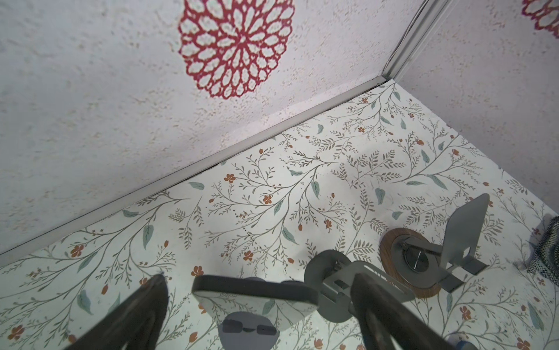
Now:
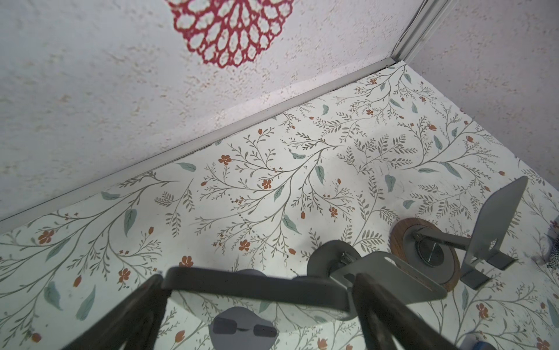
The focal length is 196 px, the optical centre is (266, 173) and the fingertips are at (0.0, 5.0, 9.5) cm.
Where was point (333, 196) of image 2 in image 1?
[327, 209]
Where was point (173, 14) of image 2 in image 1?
[185, 63]
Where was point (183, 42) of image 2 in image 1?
[193, 82]
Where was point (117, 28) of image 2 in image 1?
[141, 78]
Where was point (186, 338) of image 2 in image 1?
[199, 339]
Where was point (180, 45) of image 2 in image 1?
[191, 85]
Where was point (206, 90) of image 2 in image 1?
[212, 118]
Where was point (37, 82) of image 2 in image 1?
[77, 124]
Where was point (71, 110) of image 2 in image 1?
[101, 143]
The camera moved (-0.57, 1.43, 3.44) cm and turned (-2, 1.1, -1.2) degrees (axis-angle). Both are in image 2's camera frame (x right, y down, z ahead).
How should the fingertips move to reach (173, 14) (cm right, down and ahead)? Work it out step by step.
Same point in image 1: (185, 63)
Lens distortion: small
Corrected for the turn = (185, 63) rotated by (2, -1.1, 1.2) degrees = (181, 51)
Disparity in y = 51 - 14 = 37 px
Pixels from centre = 51 - 173 = -122 px
Depth = (focal length * move down - pixels from centre * move ahead) / disparity = (196 * 1.43 - (-122) * 3.44) / 37 = (280.28 - (-419.68)) / 37 = 699.96 / 37 = 18.9 cm
Right of the camera: about -8.9 cm
Down from the camera: about -14.3 cm
From the fingertips = (right, down, depth) - fingertips = (-8.9, -14.3, 18.9) - (0.0, 5.0, 9.5) = (-8.9, -19.3, 9.4) cm
Between the fingers? no
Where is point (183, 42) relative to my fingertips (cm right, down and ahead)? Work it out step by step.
Same point in image 1: (193, 82)
Lens distortion: small
Corrected for the turn = (193, 82) rotated by (2, -1.1, 1.2) degrees = (189, 71)
Disparity in y = 71 - 42 = 29 px
Pixels from centre = 71 - 173 = -102 px
Depth = (focal length * move down - pixels from centre * move ahead) / disparity = (196 * 1.43 - (-102) * 3.44) / 29 = (280.28 - (-350.88)) / 29 = 631.16 / 29 = 21.8 cm
Right of the camera: about -9.2 cm
Down from the camera: about -13.7 cm
From the fingertips = (right, down, depth) - fingertips = (-9.2, -13.7, 21.8) - (0.0, 5.0, 9.5) = (-9.2, -18.7, 12.3) cm
Between the fingers? no
